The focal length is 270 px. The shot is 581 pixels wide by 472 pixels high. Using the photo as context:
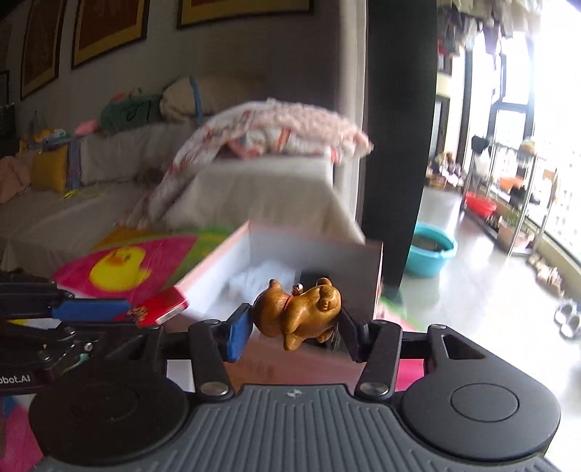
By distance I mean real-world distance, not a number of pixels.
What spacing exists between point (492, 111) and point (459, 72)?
90.6 cm

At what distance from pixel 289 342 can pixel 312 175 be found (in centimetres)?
37.5

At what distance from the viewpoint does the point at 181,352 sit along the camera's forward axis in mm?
81

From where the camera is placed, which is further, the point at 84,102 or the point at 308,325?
the point at 84,102

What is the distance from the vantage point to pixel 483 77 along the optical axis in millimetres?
2063

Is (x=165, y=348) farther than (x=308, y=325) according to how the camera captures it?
No

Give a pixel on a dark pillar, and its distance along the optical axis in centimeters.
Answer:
(396,145), 87.4 centimeters

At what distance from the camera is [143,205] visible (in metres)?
0.74

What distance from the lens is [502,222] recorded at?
166.8 cm

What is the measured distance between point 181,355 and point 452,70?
395.6cm

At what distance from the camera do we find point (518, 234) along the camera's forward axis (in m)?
1.49

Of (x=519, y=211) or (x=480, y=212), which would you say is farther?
(x=480, y=212)

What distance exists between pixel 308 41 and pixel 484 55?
2534 millimetres

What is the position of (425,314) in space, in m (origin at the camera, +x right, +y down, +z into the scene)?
(0.601, 0.317, 1.108)

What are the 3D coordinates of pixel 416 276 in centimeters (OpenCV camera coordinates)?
(64.8, 16.5, 133.1)

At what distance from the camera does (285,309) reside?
0.12 metres

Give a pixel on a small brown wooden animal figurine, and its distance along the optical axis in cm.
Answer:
(300, 309), 11.7 cm

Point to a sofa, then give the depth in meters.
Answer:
[254,189], 0.471 meters

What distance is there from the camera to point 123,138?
3.475ft

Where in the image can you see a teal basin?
(430, 252)

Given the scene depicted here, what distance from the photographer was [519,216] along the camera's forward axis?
142.6 cm
